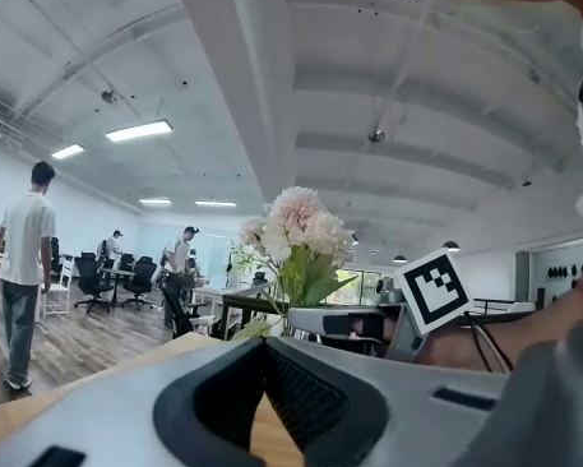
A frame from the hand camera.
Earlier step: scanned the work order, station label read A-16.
does the flowers @ (295, 235) exceed 0.5m in distance from the camera
=> No.
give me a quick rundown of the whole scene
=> A wide-angle view of a bright open office or lab with white walls, strip lights and a wood-look floor. Dark gripper jaws are in the foreground, with pale pink flowers and a black-and-white square marker just beyond them. A few people are standing among desks and black office chairs on the left.
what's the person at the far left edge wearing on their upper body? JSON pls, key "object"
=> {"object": "white short-sleeved shirt"}
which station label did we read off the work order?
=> A-16
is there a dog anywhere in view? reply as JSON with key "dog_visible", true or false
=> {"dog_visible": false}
